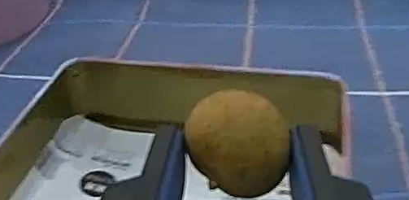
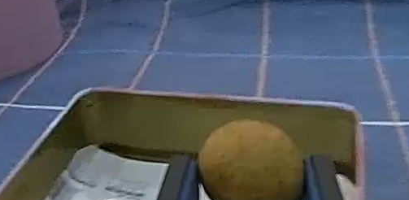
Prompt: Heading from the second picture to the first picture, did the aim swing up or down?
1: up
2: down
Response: 2: down

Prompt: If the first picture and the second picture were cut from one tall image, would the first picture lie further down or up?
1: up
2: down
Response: 2: down

